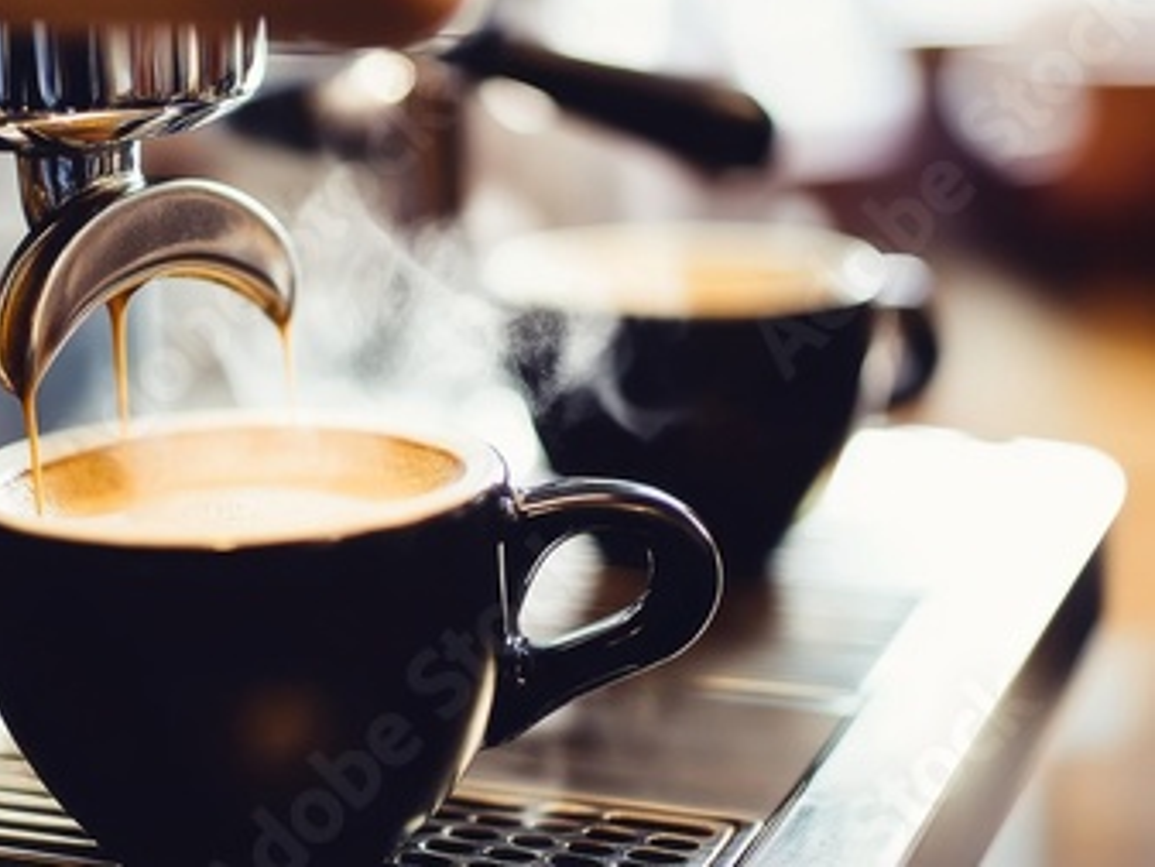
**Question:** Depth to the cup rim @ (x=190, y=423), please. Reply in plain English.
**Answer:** The camera sees the cup rim @ (x=190, y=423) at a depth of 58.7cm.

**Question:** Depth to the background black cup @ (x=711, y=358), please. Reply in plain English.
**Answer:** The camera sees the background black cup @ (x=711, y=358) at a depth of 68.8cm.

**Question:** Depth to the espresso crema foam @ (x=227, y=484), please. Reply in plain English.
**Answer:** The camera sees the espresso crema foam @ (x=227, y=484) at a depth of 58.7cm.

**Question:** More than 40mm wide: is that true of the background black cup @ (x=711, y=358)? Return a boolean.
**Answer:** True

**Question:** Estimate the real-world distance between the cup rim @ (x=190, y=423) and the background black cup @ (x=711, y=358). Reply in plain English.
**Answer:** In the real scene, the cup rim @ (x=190, y=423) and the background black cup @ (x=711, y=358) are separated by 14.3cm, point to point.

